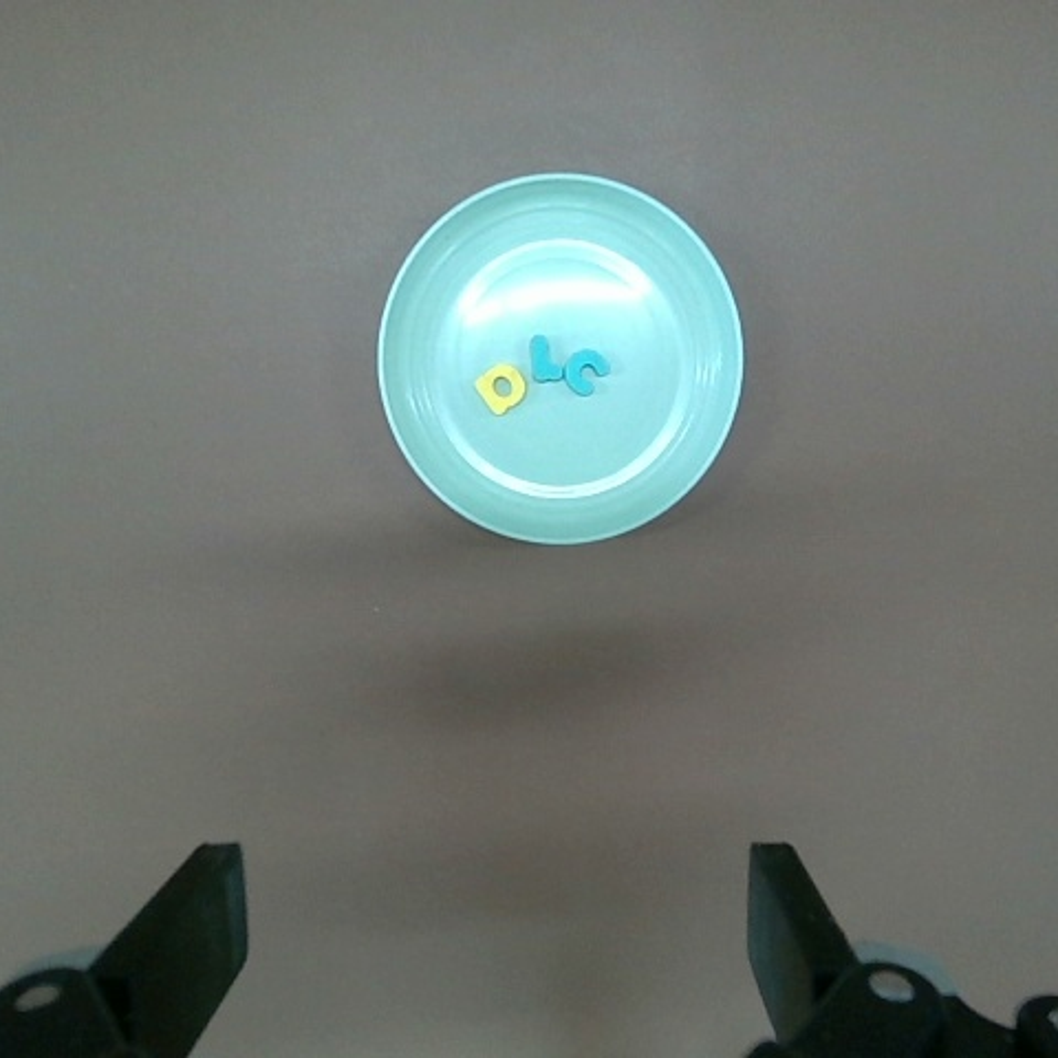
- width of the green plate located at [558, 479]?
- 0.200 m
